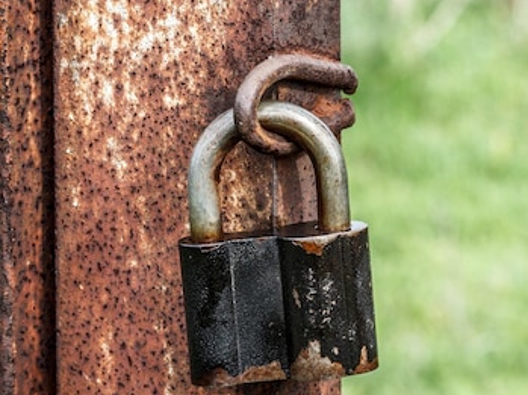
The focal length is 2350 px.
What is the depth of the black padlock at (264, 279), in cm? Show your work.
Endpoints: (278, 102), (278, 381)
Physical span ~ 9.0 cm
Span in the image = 381 - 102 = 279 px
Distance = focal length * physical span / span in the image = 2350 * 9.0 / 279 = 75.8 cm
